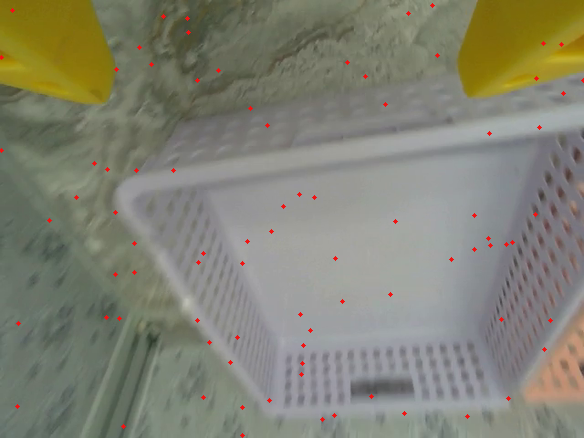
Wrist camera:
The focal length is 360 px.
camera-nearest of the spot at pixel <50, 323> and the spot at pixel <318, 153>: the spot at pixel <318, 153>
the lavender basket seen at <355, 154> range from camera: 152 mm
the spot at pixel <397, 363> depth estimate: 399 mm
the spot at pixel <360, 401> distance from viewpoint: 381 mm
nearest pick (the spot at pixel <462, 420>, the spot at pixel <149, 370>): the spot at pixel <462, 420>
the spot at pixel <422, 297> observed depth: 362 mm
